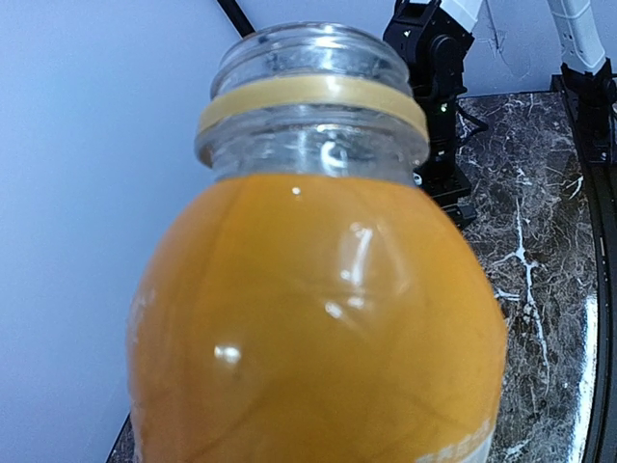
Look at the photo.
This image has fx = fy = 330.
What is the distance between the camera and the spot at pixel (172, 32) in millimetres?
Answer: Maybe 627 millimeters.
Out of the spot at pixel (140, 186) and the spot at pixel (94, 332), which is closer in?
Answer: the spot at pixel (94, 332)
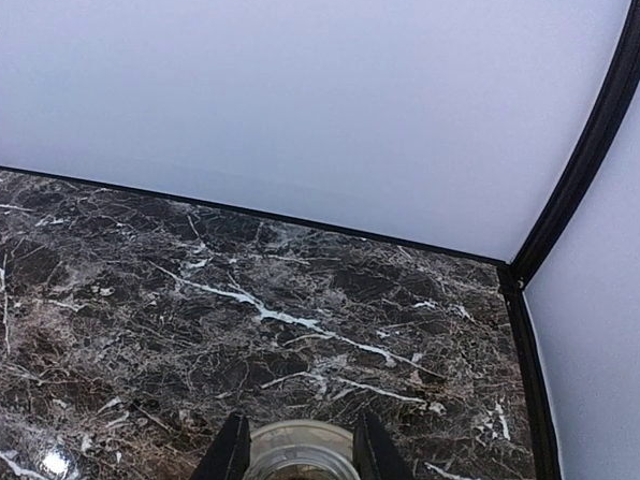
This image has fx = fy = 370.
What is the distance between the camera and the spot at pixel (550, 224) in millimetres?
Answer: Maybe 439 millimeters.
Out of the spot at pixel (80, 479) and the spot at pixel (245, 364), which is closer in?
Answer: the spot at pixel (80, 479)
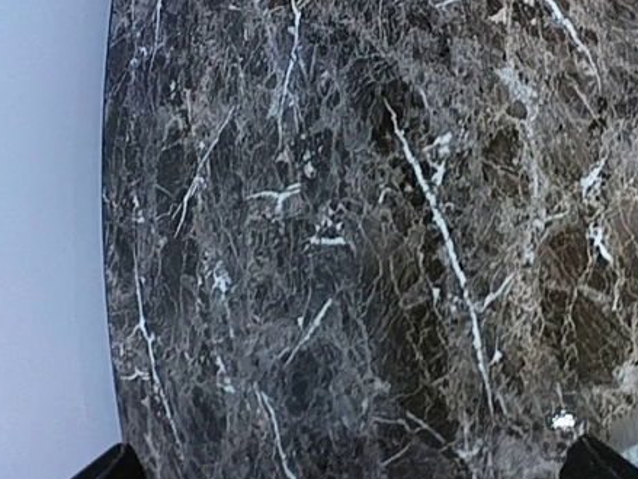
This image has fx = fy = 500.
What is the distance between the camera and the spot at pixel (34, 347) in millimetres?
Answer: Maybe 591 millimeters.
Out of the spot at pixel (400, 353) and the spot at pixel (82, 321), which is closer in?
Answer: the spot at pixel (400, 353)
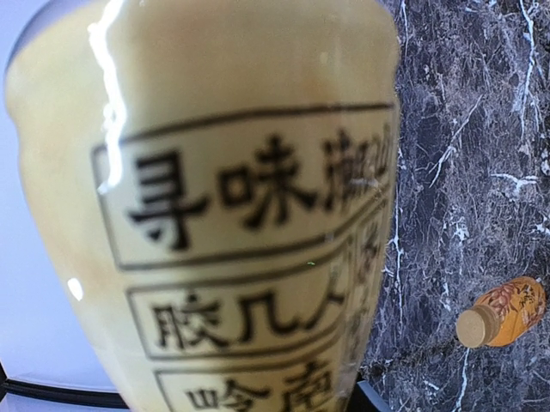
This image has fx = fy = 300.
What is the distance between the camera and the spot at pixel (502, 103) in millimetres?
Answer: Maybe 268 millimeters.
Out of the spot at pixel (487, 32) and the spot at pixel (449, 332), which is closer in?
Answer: the spot at pixel (487, 32)
